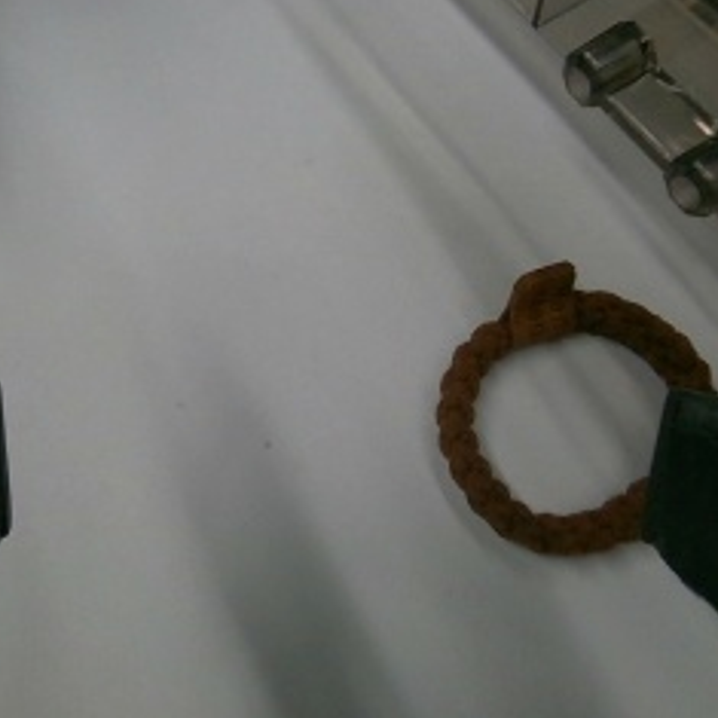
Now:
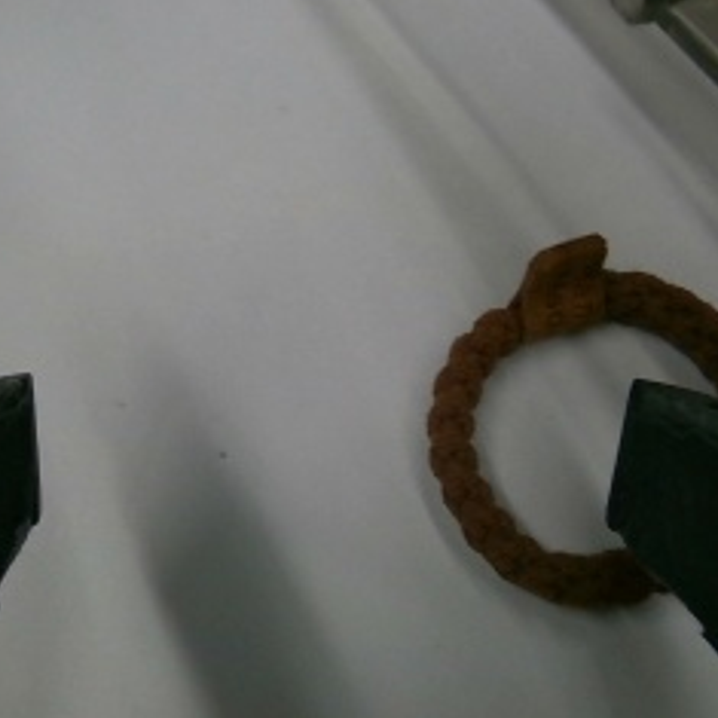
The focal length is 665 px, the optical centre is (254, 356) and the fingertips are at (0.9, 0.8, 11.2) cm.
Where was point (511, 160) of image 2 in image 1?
[497, 202]
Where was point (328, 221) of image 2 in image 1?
[348, 251]
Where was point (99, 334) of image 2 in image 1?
[159, 346]
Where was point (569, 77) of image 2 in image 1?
[542, 138]
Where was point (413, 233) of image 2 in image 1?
[419, 262]
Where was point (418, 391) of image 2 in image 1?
[427, 389]
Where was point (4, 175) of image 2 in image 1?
[71, 211]
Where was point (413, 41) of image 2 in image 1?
[415, 107]
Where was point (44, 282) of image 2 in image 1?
[109, 303]
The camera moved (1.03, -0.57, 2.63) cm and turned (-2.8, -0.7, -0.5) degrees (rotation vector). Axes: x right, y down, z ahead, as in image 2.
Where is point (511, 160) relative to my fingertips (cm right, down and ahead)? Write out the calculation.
Same point in image 1: (497, 202)
Lens distortion: small
Corrected for the turn = (497, 202) rotated by (2.8, 0.7, 0.5) degrees = (511, 169)
Shift in y = 169 - 160 = 9 px, too small to triangulate
Depth ~ 12.6 cm
Right of the camera = (x - centre x) * depth / focal length = (511 - 254) * 12.6 / 665 = 4.9 cm
Down from the camera = (y - centre y) * depth / focal length = (160 - 356) * 12.6 / 665 = -3.7 cm
Offset = (right, down, depth) - fingertips = (4.9, -3.7, 12.6) - (0.9, 0.8, 11.2) = (4.0, -4.5, 1.4) cm
Between the fingers? no
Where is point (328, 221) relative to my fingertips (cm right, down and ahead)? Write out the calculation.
Same point in image 1: (348, 251)
Lens distortion: small
Corrected for the turn = (348, 251) rotated by (2.8, 0.7, 0.5) degrees = (358, 218)
Shift in x = 358 - 328 = 30 px
Pixels from centre = 358 - 254 = 104 px
Depth = (focal length * move right - pixels from centre * move ahead) / shift = (665 * 1.03 - 104 * 2.63) / 30 = (684.95 - 273.52) / 30 = 411.43 / 30 = 13.7 cm
Right of the camera = (x - centre x) * depth / focal length = (328 - 254) * 13.7 / 665 = 1.5 cm
Down from the camera = (y - centre y) * depth / focal length = (221 - 356) * 13.7 / 665 = -2.8 cm
Offset = (right, down, depth) - fingertips = (1.5, -2.8, 13.7) - (0.9, 0.8, 11.2) = (0.6, -3.6, 2.5) cm
Between the fingers? no
